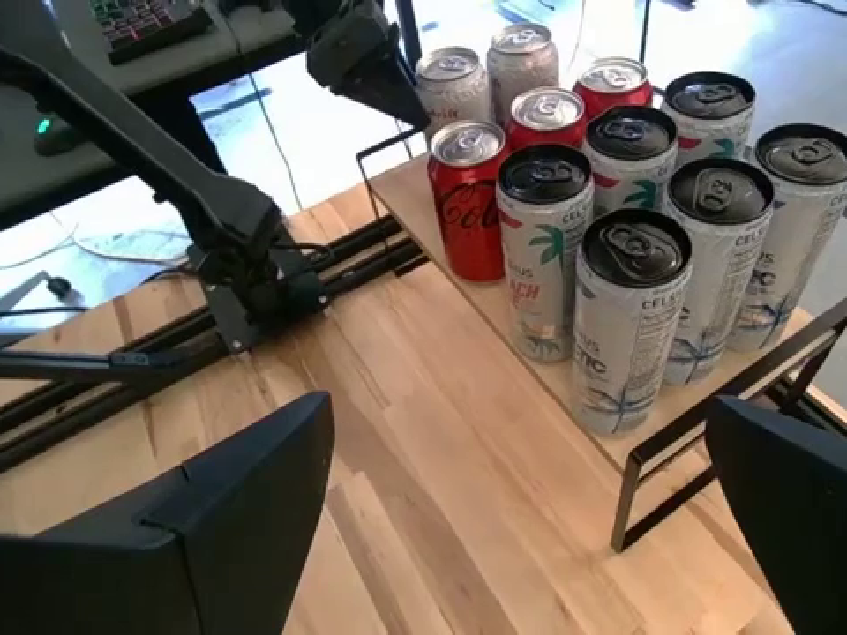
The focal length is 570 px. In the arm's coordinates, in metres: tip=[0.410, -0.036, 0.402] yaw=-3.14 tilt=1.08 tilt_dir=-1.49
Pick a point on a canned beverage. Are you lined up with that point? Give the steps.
Canned beverage: pixel (546, 193)
Spot straight below the gripper: below the picture
Offset right in the picture ≈ 0.010 m
Offset up in the picture ≈ 0.205 m
Picture right, in the arm's axes = (cos(yaw), sin(yaw)) = (cos(-3.14), sin(-3.14)) = (-1.000, -0.002)
Picture up, in the arm's axes = (-sin(yaw), cos(yaw)) = (0.002, -1.000)
Move = offset right × picture right + offset up × picture up = 0.010 × (-1.000, -0.002) + 0.205 × (0.002, -1.000) = (-0.010, -0.205) m
Goal = tip + move = (0.410, -0.036) + (-0.010, -0.205) = (0.400, -0.241) m
Distance to move = √((-0.010)² + (-0.205)²) = 0.205 m
Lined up (within 0.02 m)? 0.205 ≥ 0.02, so no
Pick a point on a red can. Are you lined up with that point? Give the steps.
Red can: pixel (466, 143)
Spot straight below the gripper: below the picture
Offset right in the picture ≈ -0.042 m
Offset up in the picture ≈ 0.306 m
Picture right, in the arm's axes = (cos(yaw), sin(yaw)) = (cos(-3.14), sin(-3.14)) = (-1.000, -0.002)
Picture up, in the arm's axes = (-sin(yaw), cos(yaw)) = (0.002, -1.000)
Move = offset right × picture right + offset up × picture up = -0.042 × (-1.000, -0.002) + 0.306 × (0.002, -1.000) = (0.043, -0.306) m
Goal = tip + move = (0.410, -0.036) + (0.043, -0.306) = (0.453, -0.342) m
Distance to move = √(0.043² + (-0.306)²) = 0.309 m
Lined up (within 0.02 m)? 0.309 ≥ 0.02, so no
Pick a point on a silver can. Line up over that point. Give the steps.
Silver can: pixel (523, 60)
Spot straight below the gripper: below the picture
Offset right in the picture ≈ 0.005 m
Offset up in the picture ≈ 0.429 m
Picture right, in the arm's axes = (cos(yaw), sin(yaw)) = (cos(-3.14), sin(-3.14)) = (-1.000, -0.002)
Picture up, in the arm's axes = (-sin(yaw), cos(yaw)) = (0.002, -1.000)
Move = offset right × picture right + offset up × picture up = 0.005 × (-1.000, -0.002) + 0.429 × (0.002, -1.000) = (-0.004, -0.429) m
Goal = tip + move = (0.410, -0.036) + (-0.004, -0.429) = (0.406, -0.465) m
Distance to move = √((-0.004)² + (-0.429)²) = 0.429 m
Lined up before the move (within 0.02 m)? 0.429 ≥ 0.02, so no
